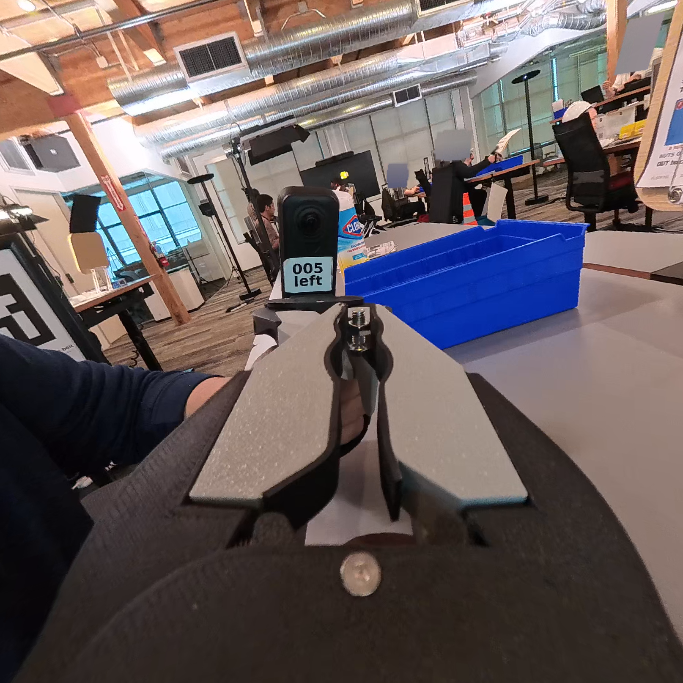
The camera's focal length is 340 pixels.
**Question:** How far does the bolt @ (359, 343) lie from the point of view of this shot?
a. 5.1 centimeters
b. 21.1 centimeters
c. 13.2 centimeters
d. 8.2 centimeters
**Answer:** c.

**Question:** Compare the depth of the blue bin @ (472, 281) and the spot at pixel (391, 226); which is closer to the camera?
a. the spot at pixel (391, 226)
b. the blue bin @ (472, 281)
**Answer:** b.

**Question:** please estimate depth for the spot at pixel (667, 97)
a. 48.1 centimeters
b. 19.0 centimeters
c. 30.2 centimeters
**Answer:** c.

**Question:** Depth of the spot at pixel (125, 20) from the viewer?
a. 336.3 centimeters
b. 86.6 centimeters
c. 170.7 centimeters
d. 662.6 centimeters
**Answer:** a.

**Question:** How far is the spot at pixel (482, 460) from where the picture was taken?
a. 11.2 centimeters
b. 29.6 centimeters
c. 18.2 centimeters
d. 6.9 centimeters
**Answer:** d.

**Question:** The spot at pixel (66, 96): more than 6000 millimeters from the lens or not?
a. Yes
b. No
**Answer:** b.

